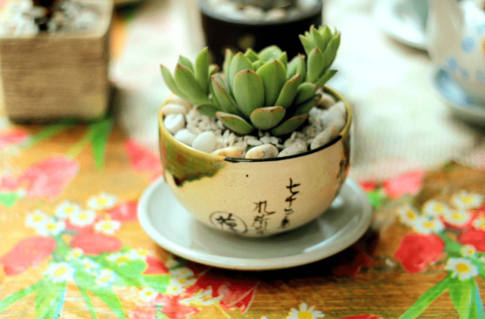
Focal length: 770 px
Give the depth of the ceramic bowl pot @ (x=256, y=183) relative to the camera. About 0.468 meters.
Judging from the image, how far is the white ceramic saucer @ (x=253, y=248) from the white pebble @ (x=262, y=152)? ~0.076 meters
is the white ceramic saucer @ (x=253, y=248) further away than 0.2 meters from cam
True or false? True
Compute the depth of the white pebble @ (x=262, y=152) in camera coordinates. Its depth is about 0.467 meters.
